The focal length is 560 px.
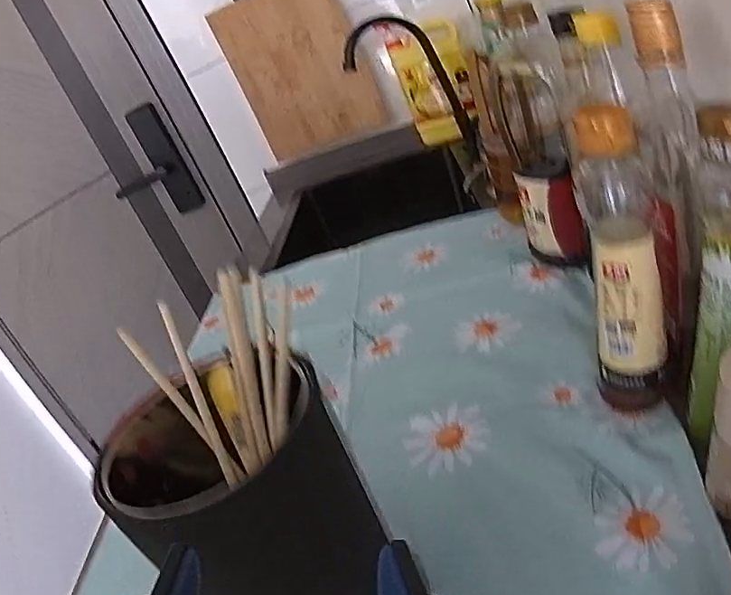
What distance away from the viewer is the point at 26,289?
135.0 cm

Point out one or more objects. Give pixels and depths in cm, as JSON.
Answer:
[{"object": "black utensil cup", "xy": [282, 546], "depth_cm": 19.1}]

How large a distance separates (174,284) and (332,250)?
470 millimetres

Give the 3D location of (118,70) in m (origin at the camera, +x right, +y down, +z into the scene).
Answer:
(-0.514, -0.534, 1.081)

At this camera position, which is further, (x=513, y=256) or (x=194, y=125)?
(x=194, y=125)

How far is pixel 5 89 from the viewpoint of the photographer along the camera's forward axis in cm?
108.0

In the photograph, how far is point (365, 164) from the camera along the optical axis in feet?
3.613

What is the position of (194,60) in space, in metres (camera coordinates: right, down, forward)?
(-0.334, -0.519, 1.067)

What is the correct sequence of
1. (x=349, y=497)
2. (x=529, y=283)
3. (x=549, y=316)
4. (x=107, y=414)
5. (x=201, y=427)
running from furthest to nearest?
(x=107, y=414) → (x=529, y=283) → (x=549, y=316) → (x=201, y=427) → (x=349, y=497)

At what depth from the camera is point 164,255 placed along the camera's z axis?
4.304ft

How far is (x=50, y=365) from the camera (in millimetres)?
1480

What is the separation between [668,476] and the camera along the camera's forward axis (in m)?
0.293

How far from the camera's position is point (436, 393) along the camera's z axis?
435 mm

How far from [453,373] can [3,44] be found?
1271 millimetres

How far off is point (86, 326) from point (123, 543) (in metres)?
1.182

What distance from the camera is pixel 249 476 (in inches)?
7.01

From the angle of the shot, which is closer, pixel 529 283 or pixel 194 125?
pixel 529 283

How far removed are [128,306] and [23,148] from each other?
0.517 meters
